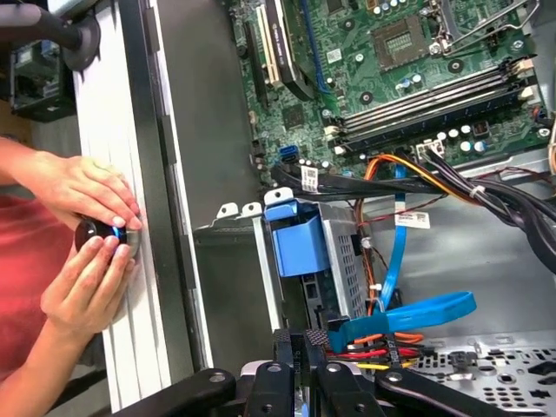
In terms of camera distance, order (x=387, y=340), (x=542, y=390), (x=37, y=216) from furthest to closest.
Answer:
(x=37, y=216) → (x=542, y=390) → (x=387, y=340)

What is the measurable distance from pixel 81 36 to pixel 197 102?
382 mm

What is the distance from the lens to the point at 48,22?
1.516 feet

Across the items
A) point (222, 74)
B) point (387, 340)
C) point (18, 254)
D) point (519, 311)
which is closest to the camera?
point (387, 340)

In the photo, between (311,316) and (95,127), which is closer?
(311,316)

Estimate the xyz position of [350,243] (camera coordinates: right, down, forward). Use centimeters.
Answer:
(5.0, 2.1, 23.2)

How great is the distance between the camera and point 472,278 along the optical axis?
0.287 m

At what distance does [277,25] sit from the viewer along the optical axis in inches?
10.91

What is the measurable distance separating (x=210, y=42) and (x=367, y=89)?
0.150 m

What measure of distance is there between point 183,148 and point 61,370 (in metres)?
0.461

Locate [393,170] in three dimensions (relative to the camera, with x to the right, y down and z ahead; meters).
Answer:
(0.093, -0.033, 0.273)

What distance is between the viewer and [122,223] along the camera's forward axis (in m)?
0.425

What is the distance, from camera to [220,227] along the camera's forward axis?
220 millimetres

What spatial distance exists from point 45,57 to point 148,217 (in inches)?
79.42

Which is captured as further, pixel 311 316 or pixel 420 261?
pixel 420 261

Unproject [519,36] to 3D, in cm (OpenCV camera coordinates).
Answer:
(18.8, -13.5, 26.3)

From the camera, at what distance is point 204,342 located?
196 millimetres

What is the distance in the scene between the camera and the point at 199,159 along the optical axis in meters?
0.238

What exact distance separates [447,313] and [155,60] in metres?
0.224

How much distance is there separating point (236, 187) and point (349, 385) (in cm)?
21.4

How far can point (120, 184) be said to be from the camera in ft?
1.465

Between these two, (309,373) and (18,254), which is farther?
(18,254)

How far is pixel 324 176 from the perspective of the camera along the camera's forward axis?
256 mm
